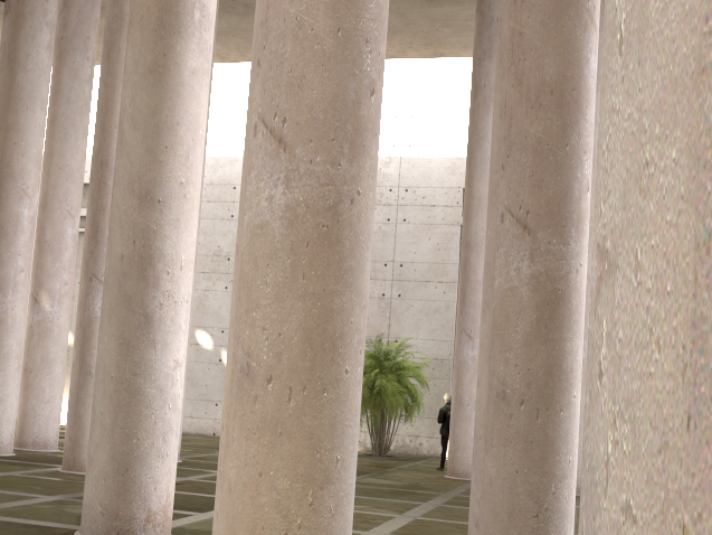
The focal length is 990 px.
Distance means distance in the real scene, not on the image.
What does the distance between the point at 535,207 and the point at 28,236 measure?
11.6 m

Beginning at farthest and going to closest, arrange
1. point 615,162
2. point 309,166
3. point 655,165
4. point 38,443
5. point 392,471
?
point 392,471 → point 38,443 → point 309,166 → point 615,162 → point 655,165

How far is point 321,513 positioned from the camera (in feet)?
17.4

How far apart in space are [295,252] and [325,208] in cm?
30

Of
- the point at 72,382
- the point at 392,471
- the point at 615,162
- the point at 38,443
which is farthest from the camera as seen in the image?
the point at 392,471

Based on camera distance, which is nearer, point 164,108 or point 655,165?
point 655,165

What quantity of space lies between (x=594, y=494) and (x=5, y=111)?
17.1 meters

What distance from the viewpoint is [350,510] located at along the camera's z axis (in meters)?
5.52

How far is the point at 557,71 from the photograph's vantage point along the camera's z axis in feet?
25.4

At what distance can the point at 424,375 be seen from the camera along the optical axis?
25663 mm

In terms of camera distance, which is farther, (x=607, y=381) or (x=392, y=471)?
(x=392, y=471)

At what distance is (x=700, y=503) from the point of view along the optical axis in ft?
3.65

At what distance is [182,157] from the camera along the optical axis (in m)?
8.84

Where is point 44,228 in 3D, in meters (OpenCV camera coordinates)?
(-5.85, -0.72, 18.41)

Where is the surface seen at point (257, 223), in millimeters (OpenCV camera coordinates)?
(-551, -246, 5541)

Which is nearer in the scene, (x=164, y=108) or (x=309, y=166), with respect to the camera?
(x=309, y=166)

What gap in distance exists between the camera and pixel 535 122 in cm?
771

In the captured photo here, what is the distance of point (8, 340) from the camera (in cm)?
1644

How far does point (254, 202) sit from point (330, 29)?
1.05 meters

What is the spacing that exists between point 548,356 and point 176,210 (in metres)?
3.50

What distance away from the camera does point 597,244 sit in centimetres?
140

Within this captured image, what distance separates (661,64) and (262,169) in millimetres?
4426

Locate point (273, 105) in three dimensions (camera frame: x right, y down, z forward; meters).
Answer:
(-0.47, -0.91, 5.61)
